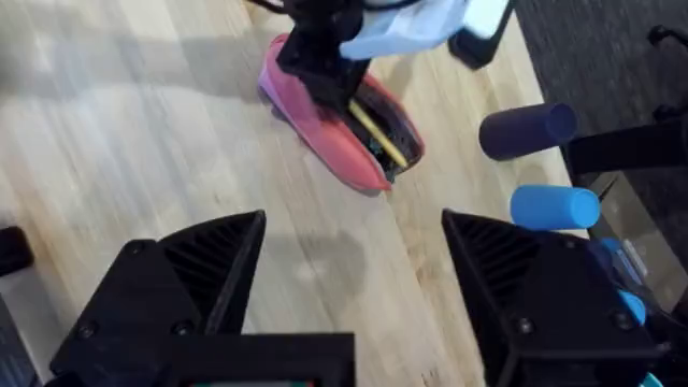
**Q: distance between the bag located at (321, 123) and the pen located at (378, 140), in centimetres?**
7 cm

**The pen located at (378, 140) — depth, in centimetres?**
48 cm

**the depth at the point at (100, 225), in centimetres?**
45 cm

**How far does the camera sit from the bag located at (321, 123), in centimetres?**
45 cm

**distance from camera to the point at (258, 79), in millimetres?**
505 mm

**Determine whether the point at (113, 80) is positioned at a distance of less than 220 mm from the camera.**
No

